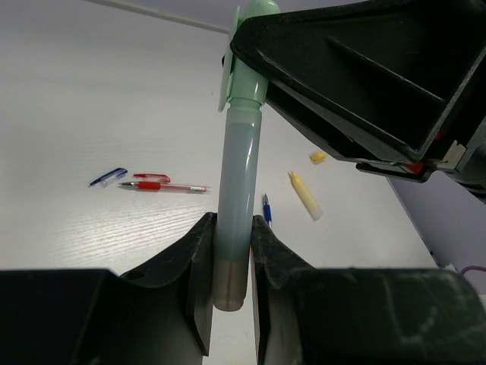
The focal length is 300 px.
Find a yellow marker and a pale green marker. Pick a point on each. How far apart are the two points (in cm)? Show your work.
Yellow marker: pixel (301, 188), depth: about 57.4 cm
Pale green marker: pixel (244, 87), depth: about 11.3 cm
Gap in the image plane: about 11.6 cm
Depth gap = 57.4 - 11.3 = 46.1 cm
Straight-line distance = sqrt(gap in the image plane^2 + depth gap^2) = sqrt(11.6^2 + 46.1^2) = 47.5 cm
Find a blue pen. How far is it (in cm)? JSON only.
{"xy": [267, 209], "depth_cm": 50.4}
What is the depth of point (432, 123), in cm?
10.8
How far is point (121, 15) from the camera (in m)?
0.54
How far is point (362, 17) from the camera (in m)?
0.11
